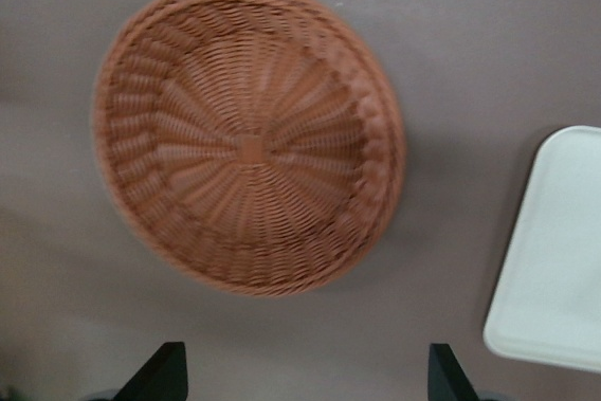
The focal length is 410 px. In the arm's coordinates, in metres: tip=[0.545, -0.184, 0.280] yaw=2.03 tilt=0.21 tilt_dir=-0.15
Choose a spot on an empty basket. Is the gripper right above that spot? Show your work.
Empty basket: pixel (249, 137)
Where the gripper would land: (358, 182)
Offset right in the picture ≈ -0.110 m
Offset up in the picture ≈ 0.044 m
Picture right, in the arm's axes = (cos(yaw), sin(yaw)) = (cos(2.03), sin(2.03)) = (-0.443, 0.896)
Picture up, in the arm's axes = (-sin(yaw), cos(yaw)) = (-0.896, -0.443)
Move = offset right × picture right + offset up × picture up = -0.110 × (-0.443, 0.896) + 0.044 × (-0.896, -0.443) = (0.009, -0.118) m
Goal = tip + move = (0.545, -0.184) + (0.009, -0.118) = (0.554, -0.302) m
Length of the move = √(0.009² + (-0.118)²) = 0.118 m
Lined up (within 0.02 m)? 0.118 ≥ 0.02, so no
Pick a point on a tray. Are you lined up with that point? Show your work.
Tray: pixel (582, 243)
Where the gripper would land: (358, 182)
Offset right in the picture ≈ 0.232 m
Offset up in the picture ≈ -0.067 m
Picture right, in the arm's axes = (cos(yaw), sin(yaw)) = (cos(2.03), sin(2.03)) = (-0.443, 0.896)
Picture up, in the arm's axes = (-sin(yaw), cos(yaw)) = (-0.896, -0.443)
Move = offset right × picture right + offset up × picture up = 0.232 × (-0.443, 0.896) + (-0.067) × (-0.896, -0.443) = (-0.043, 0.238) m
Goal = tip + move = (0.545, -0.184) + (-0.043, 0.238) = (0.502, 0.054) m
Length of the move = √((-0.043)² + 0.238²) = 0.242 m
Lined up (within 0.02 m)? 0.242 ≥ 0.02, so no
